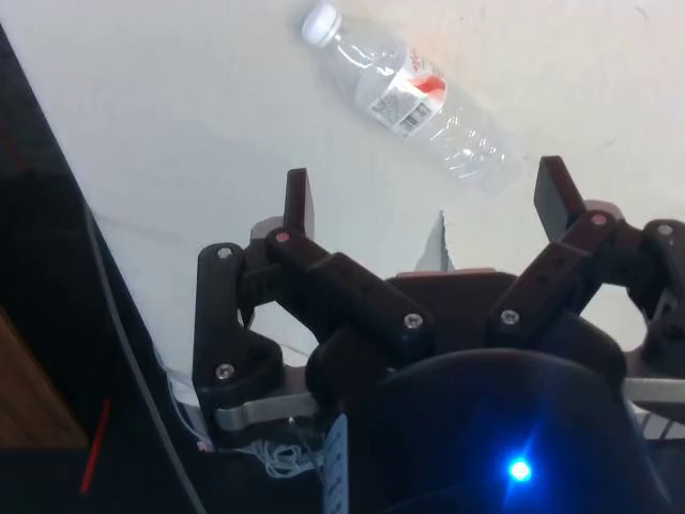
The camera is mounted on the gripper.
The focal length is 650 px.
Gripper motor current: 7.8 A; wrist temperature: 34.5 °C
How far from the camera would you say pixel (325, 198) is? -> 68.4 centimetres
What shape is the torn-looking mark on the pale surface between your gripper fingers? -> It is roughly a narrow, pointed triangle.
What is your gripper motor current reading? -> My gripper motor current is 7.8 A.
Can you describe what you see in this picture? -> A black two-fingered gripper with a glowing blue light is held open over a pale surface where a clear plastic bottle lies on its side, with a dark area and some cords off to the left.
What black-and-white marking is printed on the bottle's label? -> A barcode
I need the actual distance from pixel (325, 198) to the bottle seen at (408, 94), not the on-screen one. -> 18.7 centimetres
